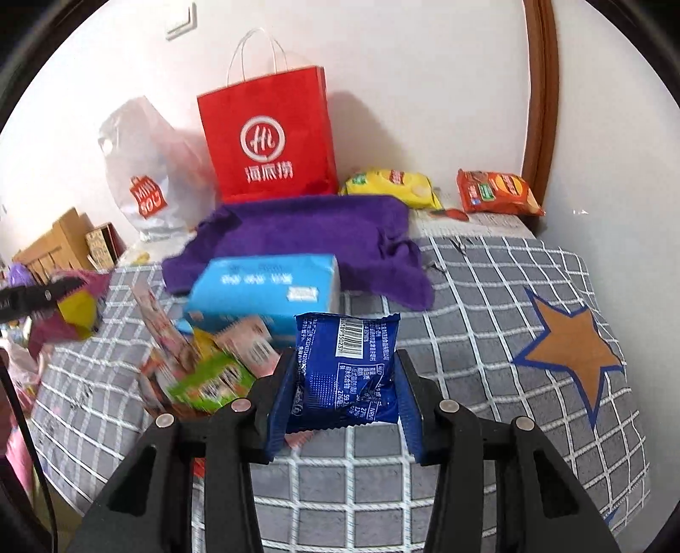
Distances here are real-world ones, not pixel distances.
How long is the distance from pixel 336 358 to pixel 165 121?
0.562 meters

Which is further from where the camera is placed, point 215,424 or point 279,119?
point 279,119

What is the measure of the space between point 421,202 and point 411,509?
449mm

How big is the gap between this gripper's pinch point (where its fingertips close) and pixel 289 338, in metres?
0.123

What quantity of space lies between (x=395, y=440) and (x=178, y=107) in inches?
28.62

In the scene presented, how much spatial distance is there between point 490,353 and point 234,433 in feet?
0.795

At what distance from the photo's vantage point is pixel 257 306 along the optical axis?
0.225 meters

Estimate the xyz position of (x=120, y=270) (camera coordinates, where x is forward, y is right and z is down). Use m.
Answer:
(0.371, -0.440, -0.038)

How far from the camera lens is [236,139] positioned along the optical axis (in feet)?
1.251

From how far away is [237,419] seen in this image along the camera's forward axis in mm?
69

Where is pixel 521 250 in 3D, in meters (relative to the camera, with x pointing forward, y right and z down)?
(0.347, 0.280, -0.062)

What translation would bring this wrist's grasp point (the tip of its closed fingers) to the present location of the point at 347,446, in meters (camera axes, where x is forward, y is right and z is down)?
(0.049, 0.001, 0.085)

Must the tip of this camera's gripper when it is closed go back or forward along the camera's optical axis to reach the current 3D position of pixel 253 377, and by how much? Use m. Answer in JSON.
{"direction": "forward", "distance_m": 0.067}

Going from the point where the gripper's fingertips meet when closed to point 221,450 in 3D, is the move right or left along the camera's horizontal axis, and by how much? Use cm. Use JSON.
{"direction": "left", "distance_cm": 3.5}

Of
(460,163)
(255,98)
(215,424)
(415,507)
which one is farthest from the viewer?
(460,163)

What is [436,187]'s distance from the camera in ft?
1.777

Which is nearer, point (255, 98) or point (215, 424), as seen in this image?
point (215, 424)

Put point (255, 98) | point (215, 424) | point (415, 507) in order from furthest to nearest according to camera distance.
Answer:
1. point (255, 98)
2. point (415, 507)
3. point (215, 424)

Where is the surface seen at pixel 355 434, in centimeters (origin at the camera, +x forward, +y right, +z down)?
(18.7, 0.8, 11.6)

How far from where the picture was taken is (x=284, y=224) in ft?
1.440

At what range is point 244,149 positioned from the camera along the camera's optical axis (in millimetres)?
397

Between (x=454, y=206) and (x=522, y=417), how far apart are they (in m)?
0.488

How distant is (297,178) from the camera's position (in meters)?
0.431

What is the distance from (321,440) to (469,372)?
0.145 metres

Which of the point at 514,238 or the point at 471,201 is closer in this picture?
the point at 514,238

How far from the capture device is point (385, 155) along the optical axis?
1.658 feet

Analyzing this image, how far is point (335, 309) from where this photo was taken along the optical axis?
0.827 feet
